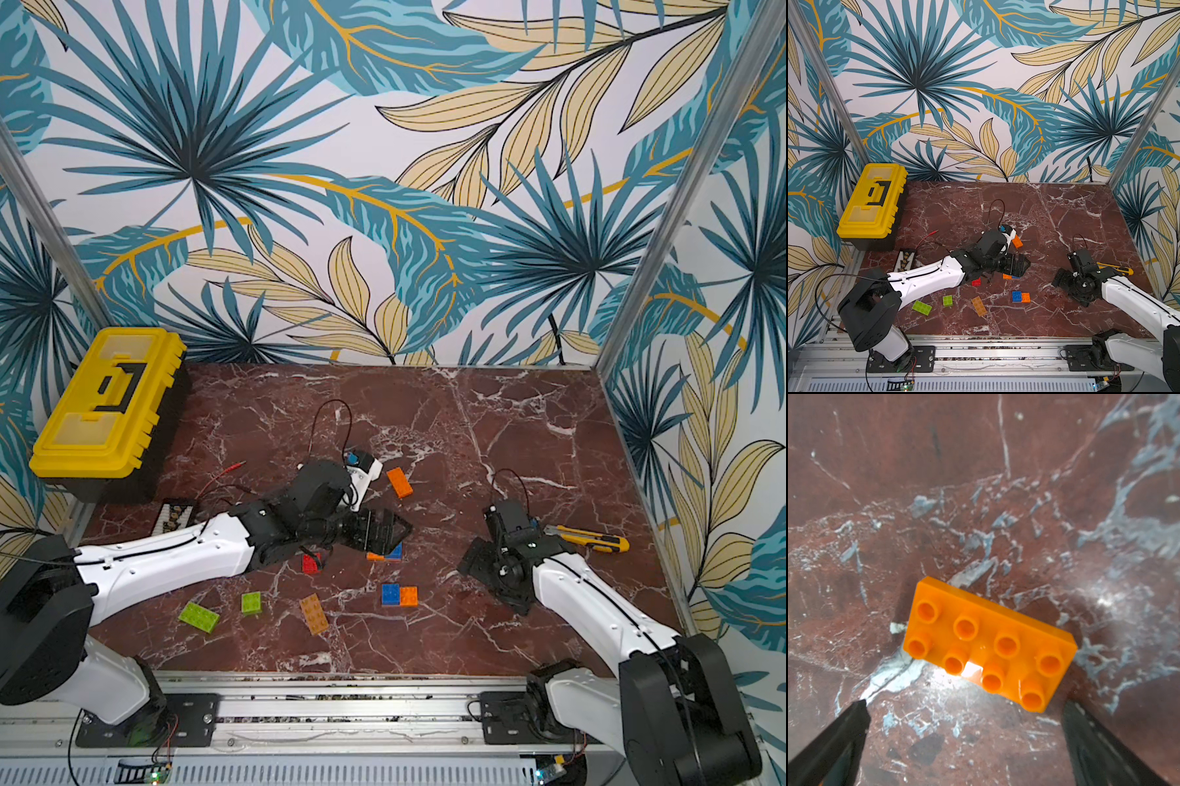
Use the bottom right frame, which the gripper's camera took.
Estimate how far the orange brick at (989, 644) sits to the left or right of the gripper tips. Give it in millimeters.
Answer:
right 9 mm
